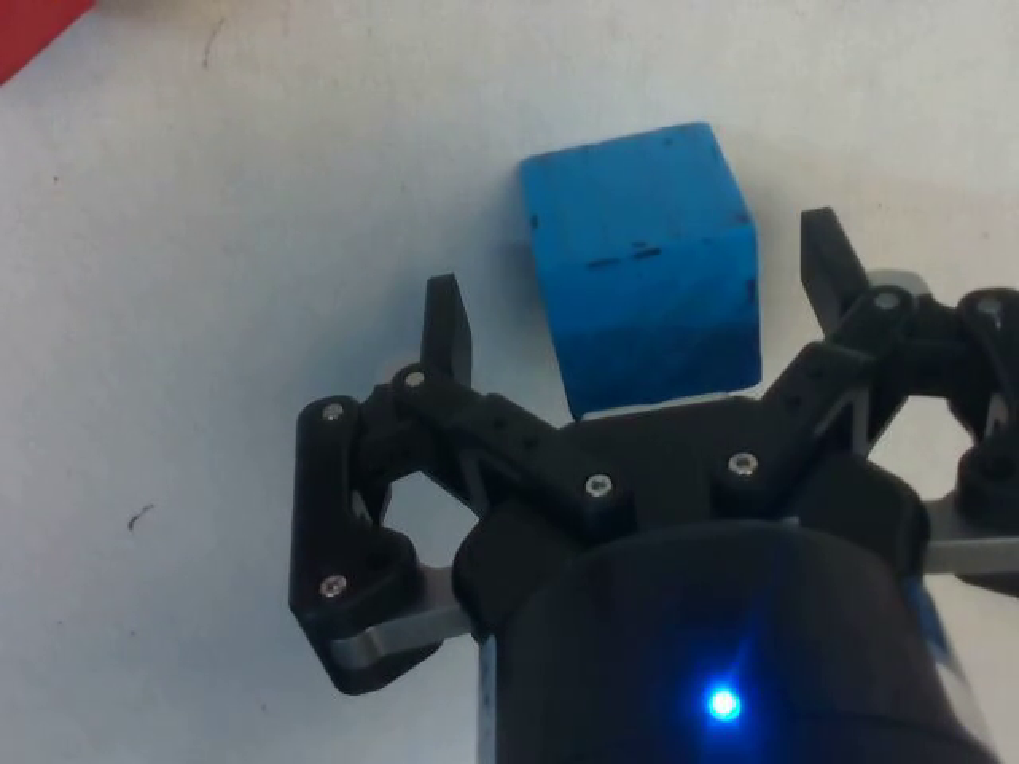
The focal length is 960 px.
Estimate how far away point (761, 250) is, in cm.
27.4
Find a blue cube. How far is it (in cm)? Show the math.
Position in the image: (642, 226)
Edges: (543, 290), (755, 248)
Size in the image = √((755 − 543)² + (290 − 248)²) = 216 px
True size ≈ 4.7 cm
Depth = focal length × true size / size in the image = 960 × 4.7 / 216 = 20.9 cm
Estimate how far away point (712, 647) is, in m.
0.106
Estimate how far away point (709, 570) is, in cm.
11.5
